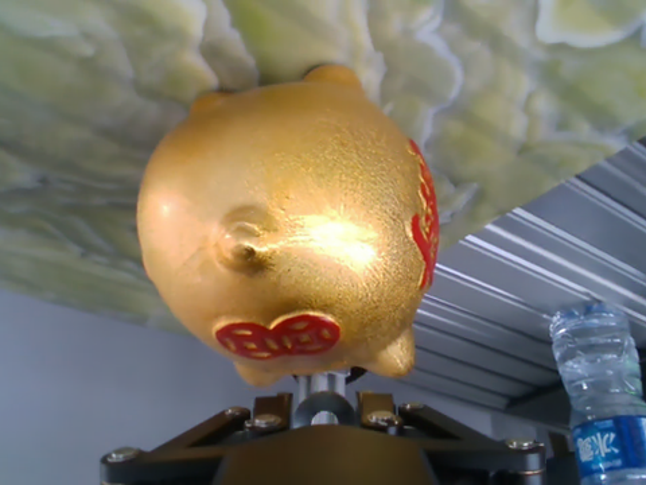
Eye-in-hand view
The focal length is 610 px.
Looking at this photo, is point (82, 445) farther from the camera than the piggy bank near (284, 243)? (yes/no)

Yes

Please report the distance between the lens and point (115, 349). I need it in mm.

I'd estimate 633 mm.

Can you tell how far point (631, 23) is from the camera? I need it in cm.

The camera is 25.4 cm from point (631, 23).

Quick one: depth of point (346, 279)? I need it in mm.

Maybe 225 mm.

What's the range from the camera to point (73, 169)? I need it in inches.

Roughly 13.7 in from the viewpoint.

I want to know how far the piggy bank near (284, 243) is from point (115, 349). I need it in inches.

I'd say 18.7 in.

